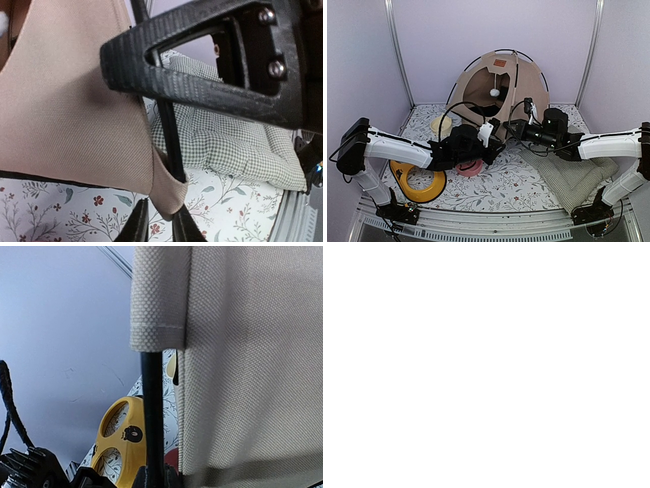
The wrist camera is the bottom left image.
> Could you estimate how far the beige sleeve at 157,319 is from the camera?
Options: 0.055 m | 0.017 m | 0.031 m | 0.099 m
0.055 m
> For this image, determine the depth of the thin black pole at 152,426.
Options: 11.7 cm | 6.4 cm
6.4 cm
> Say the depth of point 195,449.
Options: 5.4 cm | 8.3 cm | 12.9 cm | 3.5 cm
8.3 cm
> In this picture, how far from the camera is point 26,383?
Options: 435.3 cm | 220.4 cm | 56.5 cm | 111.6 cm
56.5 cm
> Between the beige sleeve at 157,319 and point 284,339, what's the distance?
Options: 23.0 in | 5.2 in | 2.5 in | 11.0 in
2.5 in
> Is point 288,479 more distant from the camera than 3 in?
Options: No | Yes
Yes
